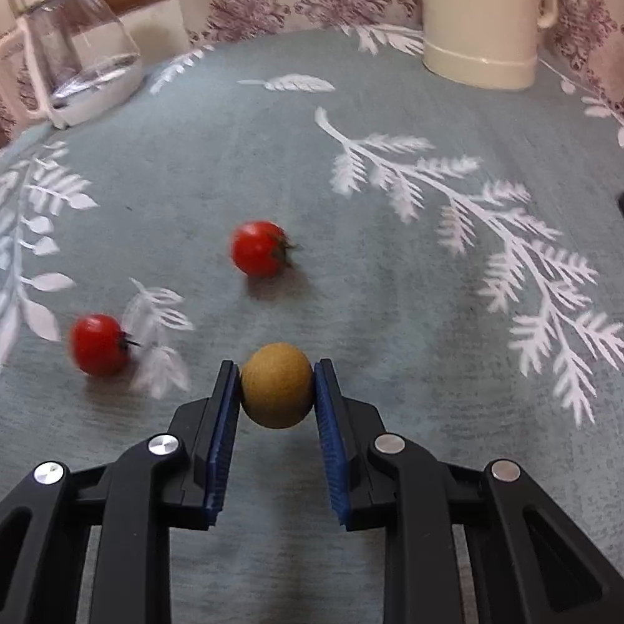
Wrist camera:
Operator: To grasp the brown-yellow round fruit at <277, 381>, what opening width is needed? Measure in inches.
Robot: Roughly 0.8 inches.
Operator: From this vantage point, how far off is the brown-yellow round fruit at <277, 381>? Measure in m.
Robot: Looks like 0.109 meters.
